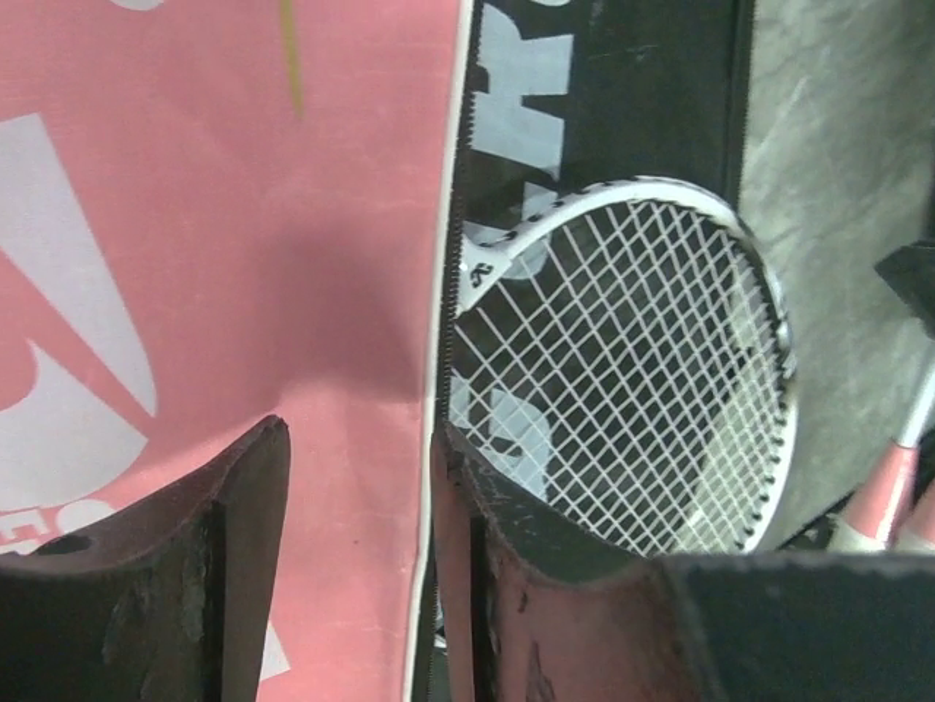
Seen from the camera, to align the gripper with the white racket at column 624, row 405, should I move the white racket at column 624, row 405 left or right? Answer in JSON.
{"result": "left"}
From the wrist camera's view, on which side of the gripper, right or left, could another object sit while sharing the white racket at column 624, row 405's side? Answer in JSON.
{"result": "right"}
